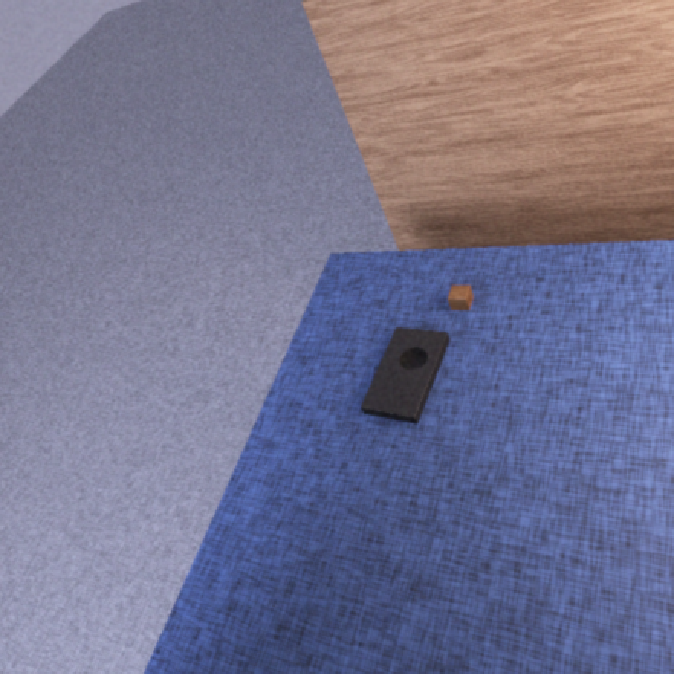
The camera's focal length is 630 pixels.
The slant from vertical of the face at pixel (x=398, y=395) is 90 degrees.
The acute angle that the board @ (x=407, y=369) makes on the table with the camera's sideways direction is 66 degrees.
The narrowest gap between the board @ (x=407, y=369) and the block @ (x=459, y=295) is 2.1 in.
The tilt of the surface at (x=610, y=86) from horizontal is 90 degrees.
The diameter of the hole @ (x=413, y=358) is 1.6 in.
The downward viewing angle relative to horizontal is 45 degrees.
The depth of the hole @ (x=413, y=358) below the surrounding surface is 0.6 in.
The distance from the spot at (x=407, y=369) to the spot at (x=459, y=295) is 5.2 in.
